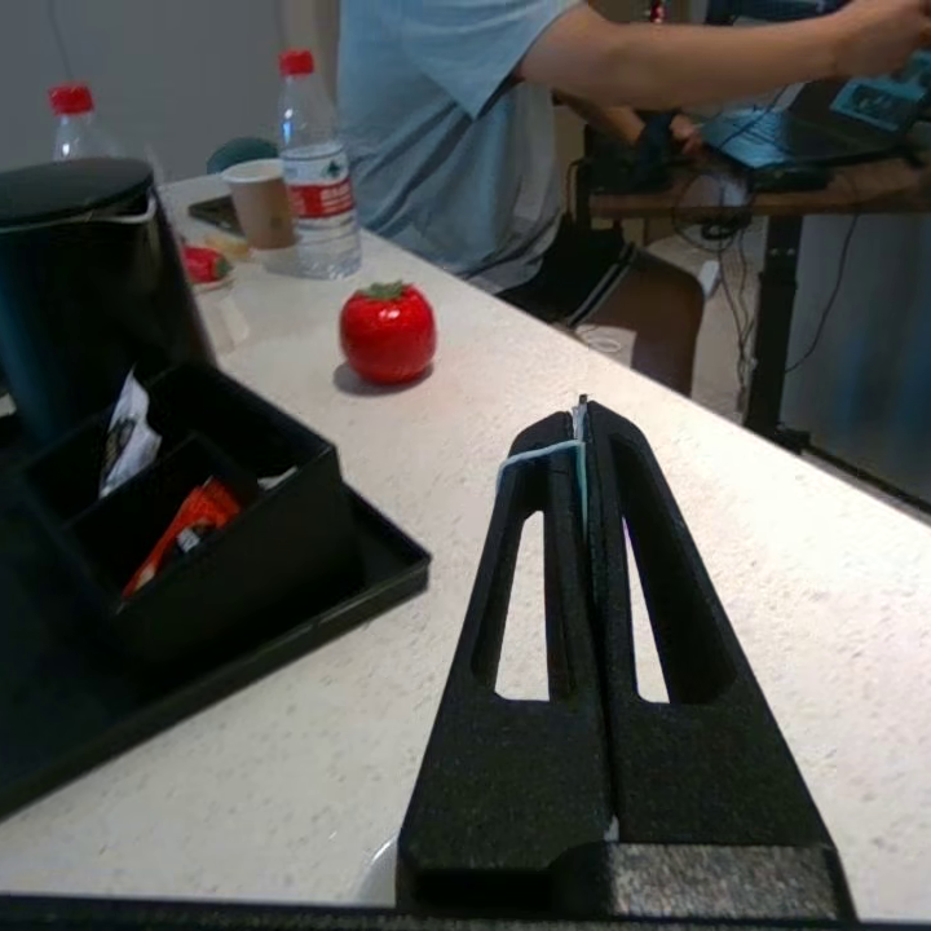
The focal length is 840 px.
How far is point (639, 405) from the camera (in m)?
0.60
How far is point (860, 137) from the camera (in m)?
1.27
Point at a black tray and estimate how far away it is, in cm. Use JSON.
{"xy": [36, 702], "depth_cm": 40.6}
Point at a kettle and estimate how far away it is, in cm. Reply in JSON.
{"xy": [54, 234], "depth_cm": 45.7}
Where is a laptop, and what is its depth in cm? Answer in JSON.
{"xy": [847, 120], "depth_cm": 133.1}
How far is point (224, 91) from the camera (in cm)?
209.9
